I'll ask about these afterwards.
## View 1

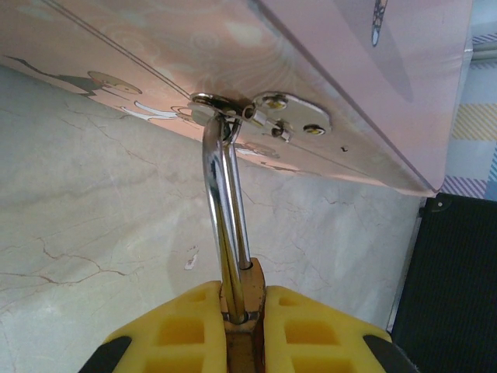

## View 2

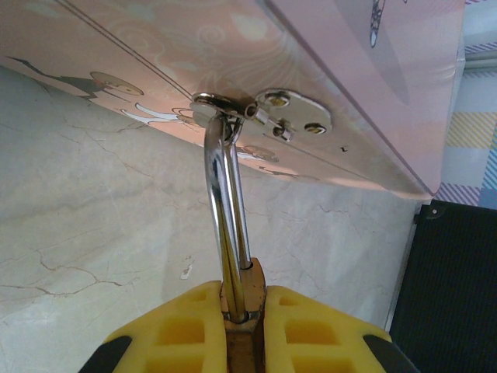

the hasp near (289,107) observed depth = 6.8 centimeters
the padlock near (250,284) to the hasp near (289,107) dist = 4.4 centimeters
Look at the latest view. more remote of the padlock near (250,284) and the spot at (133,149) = the spot at (133,149)
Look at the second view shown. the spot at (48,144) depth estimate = 10.6 centimeters
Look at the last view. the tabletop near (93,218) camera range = 12.2 centimeters
